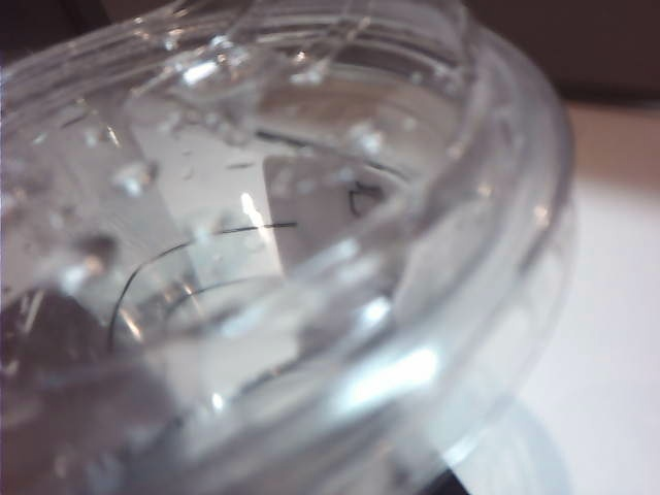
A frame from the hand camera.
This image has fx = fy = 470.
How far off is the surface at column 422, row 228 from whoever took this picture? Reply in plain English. The distance from the camera to the surface at column 422, row 228 is 32.7 cm.
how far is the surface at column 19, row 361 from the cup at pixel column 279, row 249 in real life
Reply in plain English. The vector from the cup at pixel column 279, row 249 to the surface at column 19, row 361 has a length of 17.7 cm.
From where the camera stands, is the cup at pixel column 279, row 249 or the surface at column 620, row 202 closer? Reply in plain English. Of the cup at pixel column 279, row 249 and the surface at column 620, row 202, the one in front from the camera's view is the surface at column 620, row 202.
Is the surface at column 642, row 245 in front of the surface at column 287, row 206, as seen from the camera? Yep
